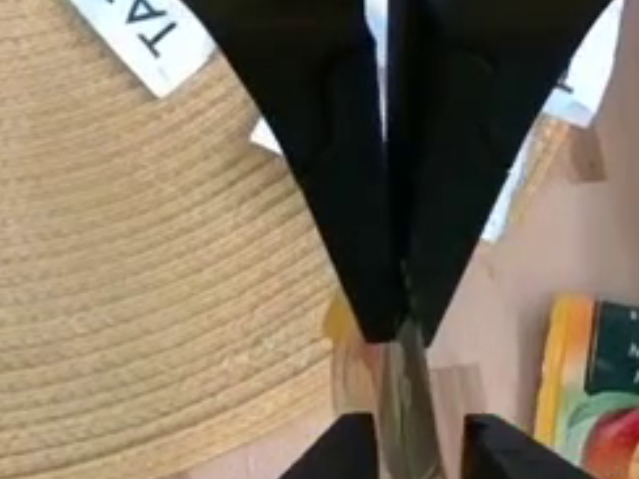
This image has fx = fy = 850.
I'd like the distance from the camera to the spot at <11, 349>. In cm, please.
Looks like 20.8 centimeters.
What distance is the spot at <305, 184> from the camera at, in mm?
Depth: 104 millimeters.
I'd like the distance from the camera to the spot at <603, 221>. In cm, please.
Roughly 22.7 centimeters from the viewpoint.
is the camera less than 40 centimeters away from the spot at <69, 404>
Yes
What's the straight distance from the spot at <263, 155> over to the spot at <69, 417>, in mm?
They're about 81 millimeters apart.
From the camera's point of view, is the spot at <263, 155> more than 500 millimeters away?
No
